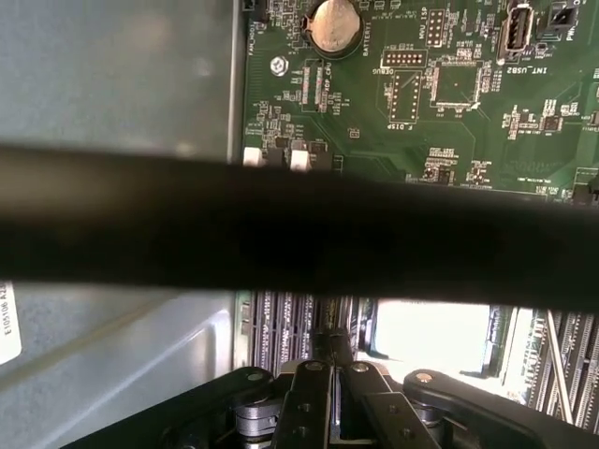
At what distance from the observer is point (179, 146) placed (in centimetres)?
13.3

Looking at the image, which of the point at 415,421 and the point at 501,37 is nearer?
the point at 415,421

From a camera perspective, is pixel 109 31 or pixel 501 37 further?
pixel 501 37

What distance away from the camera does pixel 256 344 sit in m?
0.183

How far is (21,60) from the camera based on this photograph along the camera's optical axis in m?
0.076

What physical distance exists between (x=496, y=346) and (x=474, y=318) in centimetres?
1.6

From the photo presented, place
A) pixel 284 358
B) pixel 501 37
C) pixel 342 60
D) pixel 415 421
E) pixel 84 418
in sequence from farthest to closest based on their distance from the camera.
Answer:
pixel 284 358, pixel 342 60, pixel 501 37, pixel 84 418, pixel 415 421

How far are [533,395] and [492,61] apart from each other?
13.3 cm

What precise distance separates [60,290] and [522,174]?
155mm

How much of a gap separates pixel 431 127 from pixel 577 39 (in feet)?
0.178

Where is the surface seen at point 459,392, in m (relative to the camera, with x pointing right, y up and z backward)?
(0.043, -0.045, -0.100)

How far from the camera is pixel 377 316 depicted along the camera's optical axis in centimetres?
15.6

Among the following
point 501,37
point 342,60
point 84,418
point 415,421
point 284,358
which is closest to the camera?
point 415,421

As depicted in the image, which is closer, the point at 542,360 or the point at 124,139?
the point at 124,139

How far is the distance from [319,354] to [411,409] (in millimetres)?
45

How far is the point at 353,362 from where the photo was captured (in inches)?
4.88

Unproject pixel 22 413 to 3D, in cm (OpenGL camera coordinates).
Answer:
(-6.5, -4.3, -8.6)

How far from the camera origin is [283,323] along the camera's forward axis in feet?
0.578

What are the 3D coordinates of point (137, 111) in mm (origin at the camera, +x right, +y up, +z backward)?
(-49, 35, -111)

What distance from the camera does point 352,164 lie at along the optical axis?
0.512 ft

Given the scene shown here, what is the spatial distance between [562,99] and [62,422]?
0.618ft

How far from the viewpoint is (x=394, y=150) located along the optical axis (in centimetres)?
15.0

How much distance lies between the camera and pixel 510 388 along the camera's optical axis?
151mm
